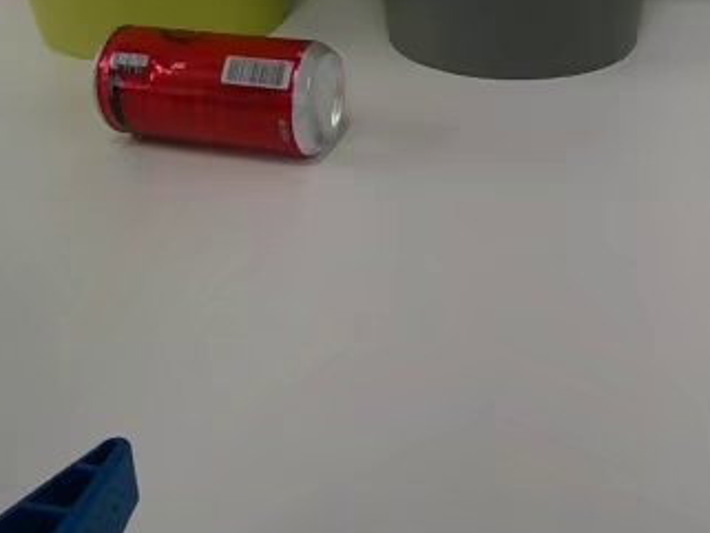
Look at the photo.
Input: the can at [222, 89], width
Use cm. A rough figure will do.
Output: 5 cm
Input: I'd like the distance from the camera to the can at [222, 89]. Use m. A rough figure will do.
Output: 0.38 m
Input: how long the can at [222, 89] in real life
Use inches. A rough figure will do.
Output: 4 in
